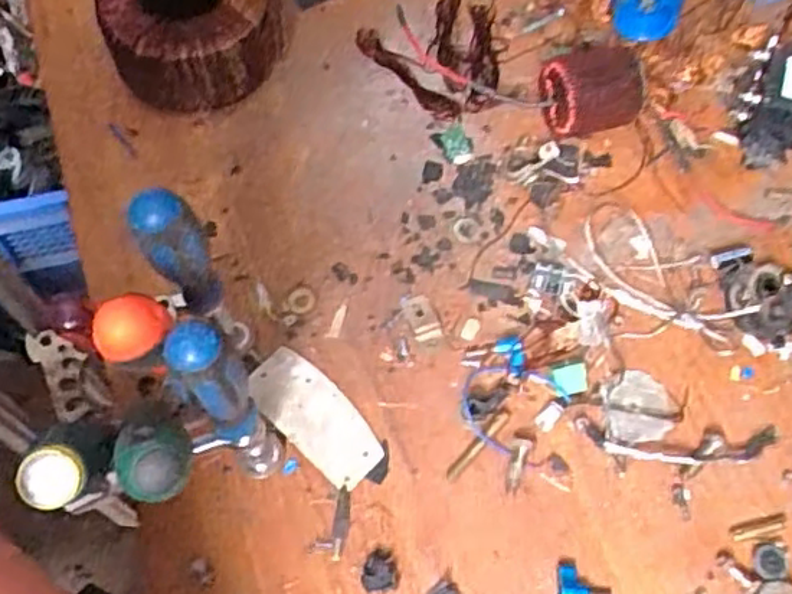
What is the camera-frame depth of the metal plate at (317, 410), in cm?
53.5
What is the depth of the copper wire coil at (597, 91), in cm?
62.0
